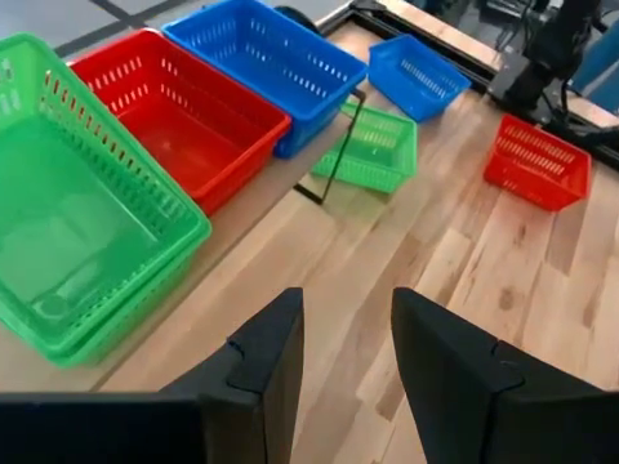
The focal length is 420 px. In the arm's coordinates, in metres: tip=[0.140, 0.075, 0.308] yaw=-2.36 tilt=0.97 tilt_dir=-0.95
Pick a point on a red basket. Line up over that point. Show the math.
Red basket: pixel (203, 123)
Where the gripper would land: (251, 458)
Gap right in the image ≈ -0.077 m
Gap up in the image ≈ 0.242 m
Image right, in the arm's axes = (cos(yaw), sin(yaw)) = (cos(-2.36), sin(-2.36)) = (-0.710, -0.704)
Image up, in the arm's axes = (-sin(yaw), cos(yaw)) = (0.704, -0.710)
Move = gap right × image right + gap up × image up = -0.077 × (-0.710, -0.704) + 0.242 × (0.704, -0.710) = (0.225, -0.118) m
Goal = tip + move = (0.140, 0.075) + (0.225, -0.118) = (0.365, -0.043) m
Length of the move = √(0.225² + (-0.118)²) = 0.254 m
Lined up before the move (within 0.02 m)? 0.254 ≥ 0.02, so no
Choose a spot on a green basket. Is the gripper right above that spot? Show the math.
Green basket: pixel (48, 217)
Where the gripper would land: (251, 458)
Gap right in the image ≈ -0.150 m
Gap up in the image ≈ 0.108 m
Image right, in the arm's axes = (cos(yaw), sin(yaw)) = (cos(-2.36), sin(-2.36)) = (-0.710, -0.704)
Image up, in the arm's axes = (-sin(yaw), cos(yaw)) = (0.704, -0.710)
Move = gap right × image right + gap up × image up = -0.150 × (-0.710, -0.704) + 0.108 × (0.704, -0.710) = (0.183, 0.029) m
Goal = tip + move = (0.140, 0.075) + (0.183, 0.029) = (0.323, 0.104) m
Length of the move = √(0.183² + 0.029²) = 0.185 m
Lined up (within 0.02 m)? 0.185 ≥ 0.02, so no
